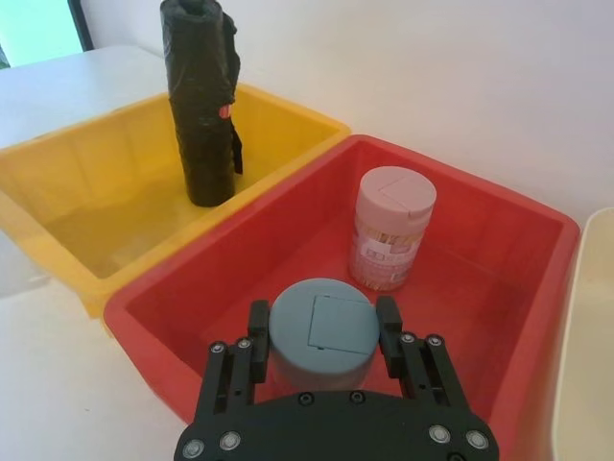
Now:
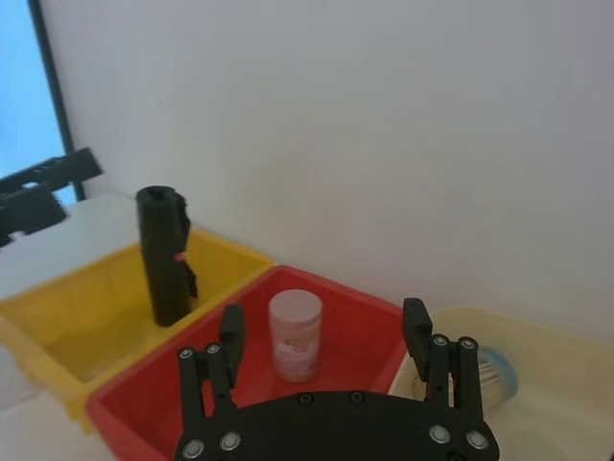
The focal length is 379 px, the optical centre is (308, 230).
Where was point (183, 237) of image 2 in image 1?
[231, 82]
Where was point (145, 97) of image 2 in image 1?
out of view
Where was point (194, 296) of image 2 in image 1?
[239, 172]
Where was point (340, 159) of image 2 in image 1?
out of view
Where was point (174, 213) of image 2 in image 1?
[219, 39]
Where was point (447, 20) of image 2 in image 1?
out of view
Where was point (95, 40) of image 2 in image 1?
out of view
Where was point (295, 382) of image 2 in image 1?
[380, 291]
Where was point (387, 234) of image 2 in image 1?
[513, 101]
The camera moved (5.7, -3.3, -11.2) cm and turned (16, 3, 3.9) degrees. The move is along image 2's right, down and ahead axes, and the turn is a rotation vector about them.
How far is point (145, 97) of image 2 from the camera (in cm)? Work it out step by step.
In image 1: out of view, so can't triangulate
Estimated depth ~ 62.6 cm
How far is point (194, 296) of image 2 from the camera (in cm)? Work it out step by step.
In image 1: (239, 172)
Lens distortion: small
Corrected for the turn = (239, 172) rotated by (-16, -3, -3.9) degrees = (218, 284)
Parallax in x = 218 - 194 = 24 px
Pixels from centre = 218 - 308 = -90 px
Depth = (focal length * move right - pixels from centre * move ahead) / parallax = (379 * 5.7 - (-90) * (-11.2)) / 24 = (2160.3 - 1008) / 24 = 1152.3 / 24 = 48.0 cm
